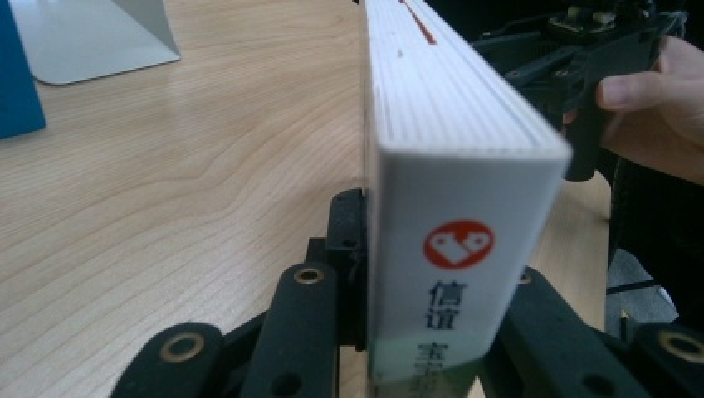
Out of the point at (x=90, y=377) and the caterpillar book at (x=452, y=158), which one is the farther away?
The point at (x=90, y=377)
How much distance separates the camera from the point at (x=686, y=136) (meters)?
0.206 meters
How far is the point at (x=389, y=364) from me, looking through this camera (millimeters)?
65 millimeters
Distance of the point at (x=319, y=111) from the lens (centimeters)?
28.2 centimeters
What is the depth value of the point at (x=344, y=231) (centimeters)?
9.0 centimeters
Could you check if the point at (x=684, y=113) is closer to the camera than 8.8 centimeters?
No
